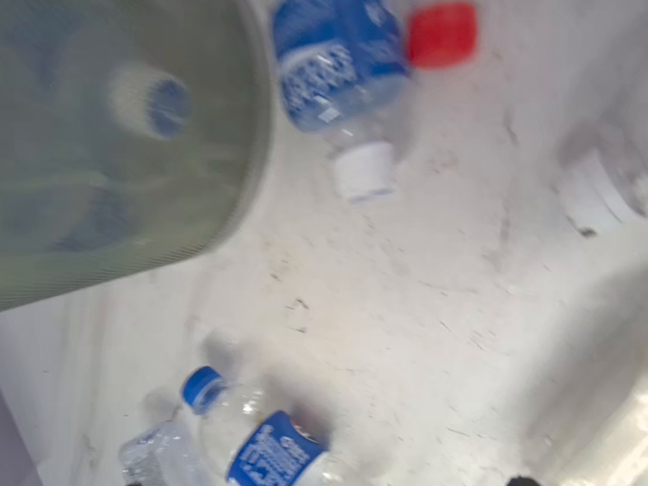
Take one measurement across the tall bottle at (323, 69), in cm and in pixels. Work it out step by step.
Physical size ≈ 5.9 cm
Edges: (278, 76), (404, 57)
Size in pixels = sqrt((404 - 278)^2 + (76 - 57)^2) = 127 px
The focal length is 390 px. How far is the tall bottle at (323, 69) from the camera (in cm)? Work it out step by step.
Distance = focal length * physical size / size in pixels = 390 * 5.9 / 127 = 18.1 cm
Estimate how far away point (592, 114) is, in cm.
17.7
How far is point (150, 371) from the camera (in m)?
0.387
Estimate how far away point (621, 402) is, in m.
0.190
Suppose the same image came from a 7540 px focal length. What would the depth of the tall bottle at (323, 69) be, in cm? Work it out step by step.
Distance = focal length * physical size / size in pixels = 7540 * 5.9 / 127 = 350.3 cm
